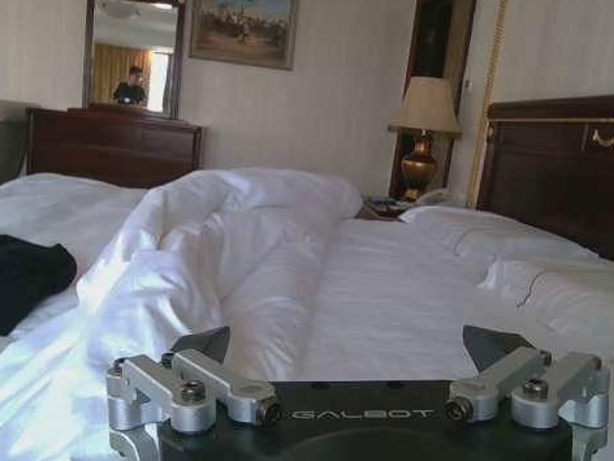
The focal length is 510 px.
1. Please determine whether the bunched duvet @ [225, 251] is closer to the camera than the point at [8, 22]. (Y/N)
Y
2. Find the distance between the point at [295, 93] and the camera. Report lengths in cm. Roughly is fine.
About 408 centimeters from the camera.
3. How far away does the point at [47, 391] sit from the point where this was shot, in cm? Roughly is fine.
Roughly 42 centimeters.
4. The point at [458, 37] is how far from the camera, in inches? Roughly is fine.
Depth: 122 inches.
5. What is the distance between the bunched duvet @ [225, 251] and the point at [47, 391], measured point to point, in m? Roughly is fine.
0.47 meters or so.
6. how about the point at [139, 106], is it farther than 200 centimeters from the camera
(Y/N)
Y
